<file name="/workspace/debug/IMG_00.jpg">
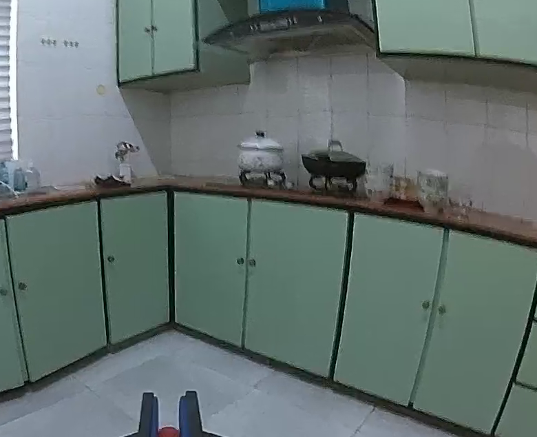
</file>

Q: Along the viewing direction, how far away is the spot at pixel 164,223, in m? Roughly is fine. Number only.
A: 2.1
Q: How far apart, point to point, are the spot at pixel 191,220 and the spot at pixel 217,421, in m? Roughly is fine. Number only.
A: 1.0
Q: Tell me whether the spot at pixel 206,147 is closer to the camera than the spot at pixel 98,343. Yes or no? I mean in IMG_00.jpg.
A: No
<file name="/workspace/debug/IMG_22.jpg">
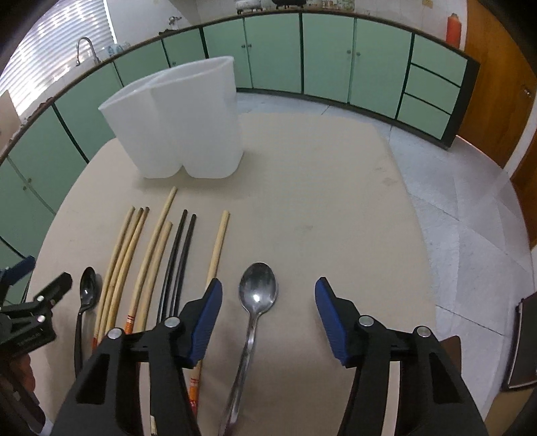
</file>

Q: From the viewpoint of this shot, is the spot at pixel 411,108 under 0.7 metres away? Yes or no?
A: No
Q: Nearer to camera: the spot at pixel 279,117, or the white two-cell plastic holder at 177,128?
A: white two-cell plastic holder at 177,128
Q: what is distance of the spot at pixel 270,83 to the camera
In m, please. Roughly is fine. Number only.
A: 1.4
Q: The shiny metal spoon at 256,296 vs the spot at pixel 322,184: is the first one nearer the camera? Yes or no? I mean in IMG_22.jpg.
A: Yes
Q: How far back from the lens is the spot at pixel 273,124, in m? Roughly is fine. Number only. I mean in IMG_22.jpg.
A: 0.3
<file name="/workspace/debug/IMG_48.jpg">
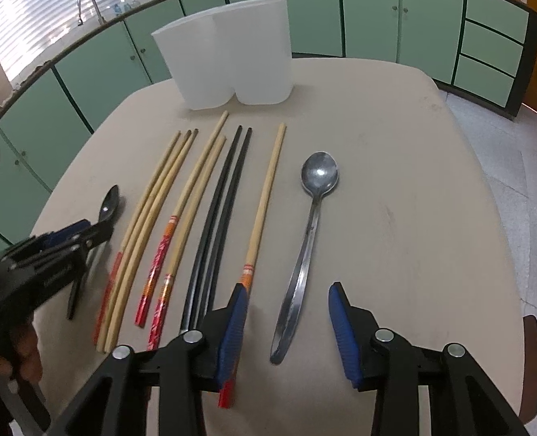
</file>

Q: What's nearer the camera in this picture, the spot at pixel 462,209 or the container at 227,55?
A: spot at pixel 462,209
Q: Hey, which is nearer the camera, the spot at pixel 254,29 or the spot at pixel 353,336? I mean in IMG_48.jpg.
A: spot at pixel 353,336
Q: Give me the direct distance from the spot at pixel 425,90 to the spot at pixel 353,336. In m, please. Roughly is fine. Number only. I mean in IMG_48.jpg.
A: 0.3
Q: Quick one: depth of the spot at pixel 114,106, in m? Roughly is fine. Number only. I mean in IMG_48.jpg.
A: 1.2
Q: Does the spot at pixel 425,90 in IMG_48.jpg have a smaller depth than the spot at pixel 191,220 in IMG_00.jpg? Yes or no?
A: Yes
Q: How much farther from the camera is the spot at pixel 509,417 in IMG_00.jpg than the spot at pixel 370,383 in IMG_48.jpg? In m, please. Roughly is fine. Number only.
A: 1.2
